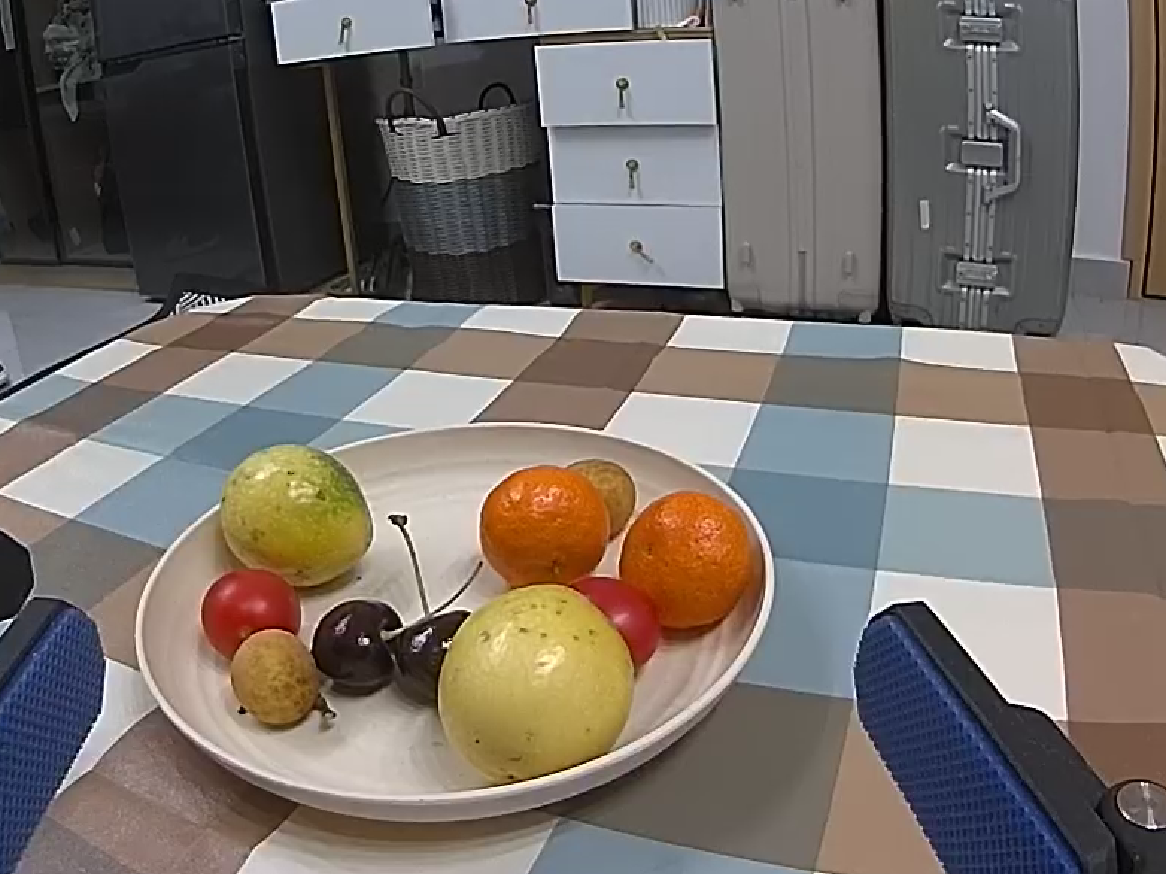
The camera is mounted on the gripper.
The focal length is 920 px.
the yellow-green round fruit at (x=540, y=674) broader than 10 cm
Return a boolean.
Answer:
false
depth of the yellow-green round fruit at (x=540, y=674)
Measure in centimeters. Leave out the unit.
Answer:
19.5
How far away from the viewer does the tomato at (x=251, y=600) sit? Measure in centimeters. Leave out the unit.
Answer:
25.8
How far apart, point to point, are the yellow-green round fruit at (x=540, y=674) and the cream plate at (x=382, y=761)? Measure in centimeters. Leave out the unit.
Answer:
6.0
